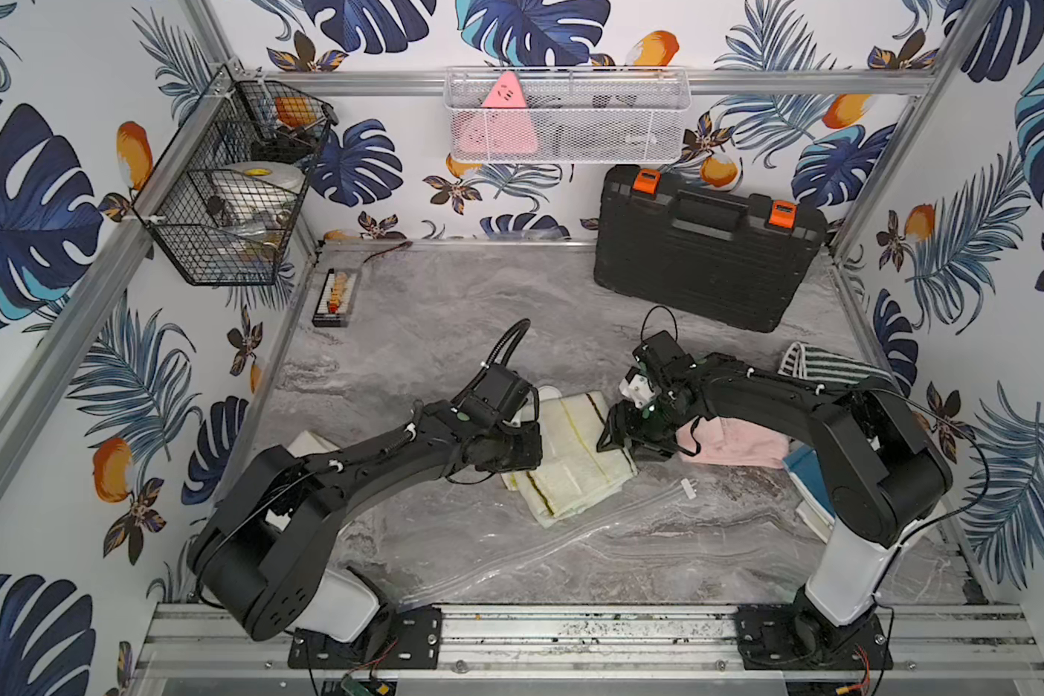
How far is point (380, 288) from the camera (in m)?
1.160
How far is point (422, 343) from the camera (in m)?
1.070
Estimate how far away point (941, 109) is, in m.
0.970
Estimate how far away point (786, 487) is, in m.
0.897
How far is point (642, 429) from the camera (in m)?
0.827
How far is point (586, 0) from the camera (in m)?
0.854
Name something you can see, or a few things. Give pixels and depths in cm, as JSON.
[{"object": "black wire basket", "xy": [224, 202], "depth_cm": 85.4}, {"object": "pink triangular object", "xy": [503, 127], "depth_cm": 89.9}, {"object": "black plastic tool case", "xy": [654, 239], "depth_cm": 93.8}]
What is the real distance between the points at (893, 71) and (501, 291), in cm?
80.9
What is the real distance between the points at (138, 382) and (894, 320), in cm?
127.9
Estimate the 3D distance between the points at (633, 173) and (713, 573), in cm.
64.6
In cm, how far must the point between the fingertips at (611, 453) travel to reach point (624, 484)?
5.6
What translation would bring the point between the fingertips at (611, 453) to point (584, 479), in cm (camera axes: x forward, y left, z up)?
-4.5, 4.8, -2.9
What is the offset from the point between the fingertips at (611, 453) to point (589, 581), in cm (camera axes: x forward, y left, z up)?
-10.4, 4.5, -16.0
